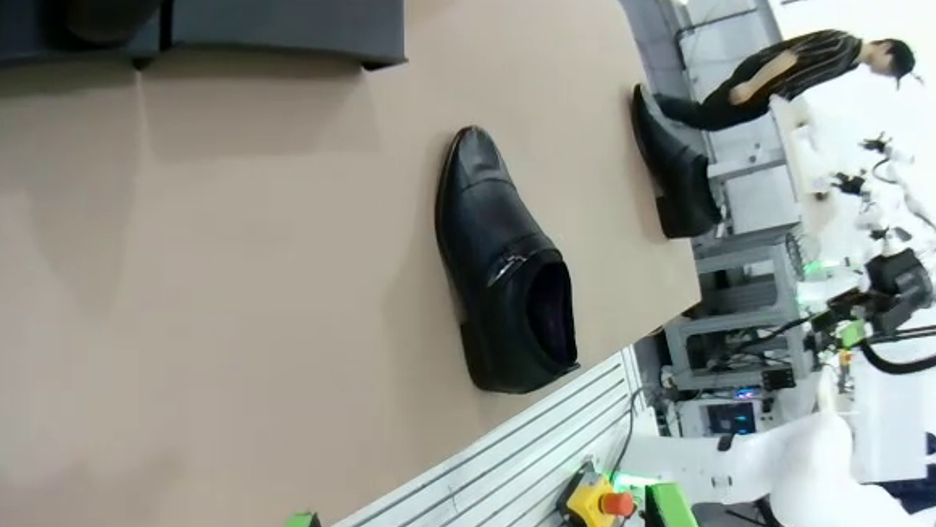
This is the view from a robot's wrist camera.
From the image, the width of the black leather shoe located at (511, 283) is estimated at 0.105 meters.
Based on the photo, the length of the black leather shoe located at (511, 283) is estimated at 0.271 meters.
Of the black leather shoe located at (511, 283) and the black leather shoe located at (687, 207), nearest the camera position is the black leather shoe located at (511, 283).
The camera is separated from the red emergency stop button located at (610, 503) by 0.850 meters.
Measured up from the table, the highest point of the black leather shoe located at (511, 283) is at 0.089 meters.
